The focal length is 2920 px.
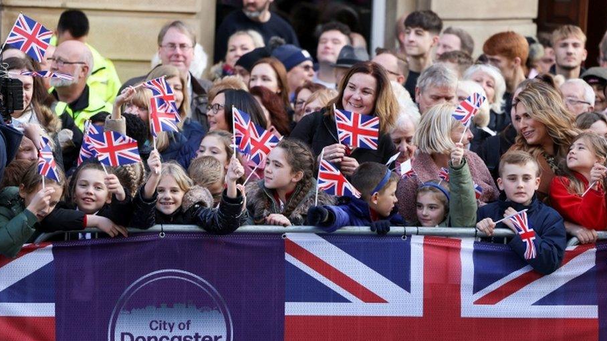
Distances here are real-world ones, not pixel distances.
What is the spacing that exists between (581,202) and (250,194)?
1.86 meters

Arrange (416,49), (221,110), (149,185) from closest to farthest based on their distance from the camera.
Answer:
1. (149,185)
2. (221,110)
3. (416,49)

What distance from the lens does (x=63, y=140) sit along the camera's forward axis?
18.1 m

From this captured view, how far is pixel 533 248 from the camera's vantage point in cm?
1536

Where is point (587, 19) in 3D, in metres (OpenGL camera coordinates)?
(3.05, 1.62, -31.41)

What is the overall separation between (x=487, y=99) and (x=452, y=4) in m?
7.69

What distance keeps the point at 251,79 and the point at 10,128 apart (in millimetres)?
6212

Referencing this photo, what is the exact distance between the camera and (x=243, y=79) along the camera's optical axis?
22281mm

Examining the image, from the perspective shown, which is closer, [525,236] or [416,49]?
[525,236]

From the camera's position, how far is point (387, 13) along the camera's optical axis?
2942cm

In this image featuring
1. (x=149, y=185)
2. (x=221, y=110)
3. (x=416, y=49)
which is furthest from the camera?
(x=416, y=49)

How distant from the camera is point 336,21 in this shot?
2806 cm

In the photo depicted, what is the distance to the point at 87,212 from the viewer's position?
621 inches

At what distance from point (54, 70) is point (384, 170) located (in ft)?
15.5

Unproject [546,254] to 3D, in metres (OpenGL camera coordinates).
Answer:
(1.28, -0.44, -15.35)

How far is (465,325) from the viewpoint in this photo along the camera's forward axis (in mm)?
15493

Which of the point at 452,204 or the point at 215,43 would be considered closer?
the point at 452,204

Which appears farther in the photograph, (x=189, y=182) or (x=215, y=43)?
(x=215, y=43)

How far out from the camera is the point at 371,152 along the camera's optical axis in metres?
17.6

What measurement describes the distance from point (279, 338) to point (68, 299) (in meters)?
1.14

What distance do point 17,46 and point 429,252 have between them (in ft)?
11.2

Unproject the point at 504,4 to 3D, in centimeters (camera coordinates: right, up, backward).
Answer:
(195, 161, -2833)

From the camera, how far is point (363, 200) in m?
16.3
